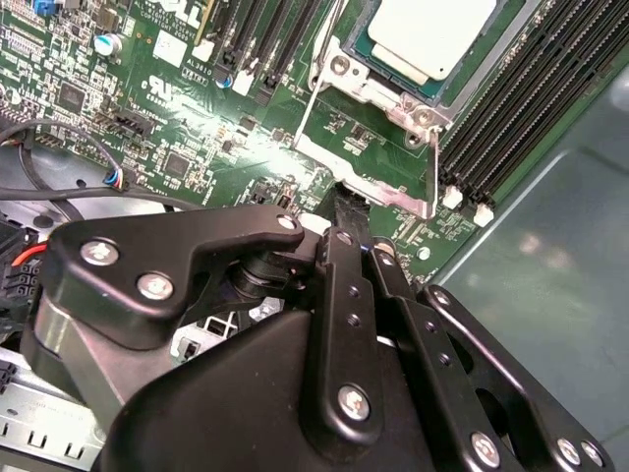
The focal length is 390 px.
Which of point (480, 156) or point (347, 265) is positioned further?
point (480, 156)

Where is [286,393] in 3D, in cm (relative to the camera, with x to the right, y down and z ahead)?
(-0.5, 2.8, 6.7)

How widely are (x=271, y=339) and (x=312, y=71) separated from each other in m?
0.142

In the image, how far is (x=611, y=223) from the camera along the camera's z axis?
15.0 cm

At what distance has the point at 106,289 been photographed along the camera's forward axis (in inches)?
2.53

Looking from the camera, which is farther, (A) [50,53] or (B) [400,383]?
(A) [50,53]

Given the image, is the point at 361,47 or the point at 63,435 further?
the point at 63,435

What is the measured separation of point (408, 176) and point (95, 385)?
0.176 m

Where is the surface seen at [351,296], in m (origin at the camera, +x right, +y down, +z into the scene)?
(0.009, 0.015, 0.094)

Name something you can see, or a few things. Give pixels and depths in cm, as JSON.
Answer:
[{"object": "cpu cover", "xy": [369, 184], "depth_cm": 19.5}, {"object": "motherboard", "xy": [177, 118], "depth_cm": 19.5}]

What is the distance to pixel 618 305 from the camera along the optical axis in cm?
13.4

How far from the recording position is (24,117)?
196 millimetres

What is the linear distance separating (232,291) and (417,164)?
0.426 ft

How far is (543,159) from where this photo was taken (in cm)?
19.8

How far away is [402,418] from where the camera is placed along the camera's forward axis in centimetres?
7.4

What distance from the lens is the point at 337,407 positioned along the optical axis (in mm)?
61

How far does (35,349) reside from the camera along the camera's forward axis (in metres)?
0.074

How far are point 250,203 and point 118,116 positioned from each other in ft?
0.253
